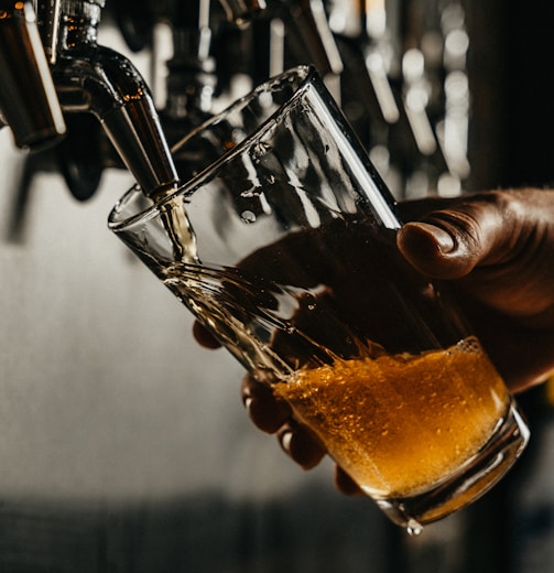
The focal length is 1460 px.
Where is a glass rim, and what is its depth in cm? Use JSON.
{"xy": [225, 157], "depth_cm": 44.2}
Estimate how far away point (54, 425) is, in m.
0.567
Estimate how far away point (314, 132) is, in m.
0.470
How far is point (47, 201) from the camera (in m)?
0.571
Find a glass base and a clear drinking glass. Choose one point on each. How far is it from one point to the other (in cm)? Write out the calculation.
Glass base: pixel (464, 478), depth ~ 51.8 cm
Clear drinking glass: pixel (327, 299), depth ~ 47.0 cm
Gap across the image ~ 8.1 cm
Depth gap = 51.8 - 47.0 = 4.8 cm
Total distance = sqrt(gap across the image**2 + depth gap**2) = sqrt(8.1**2 + 4.8**2) = 9.4 cm
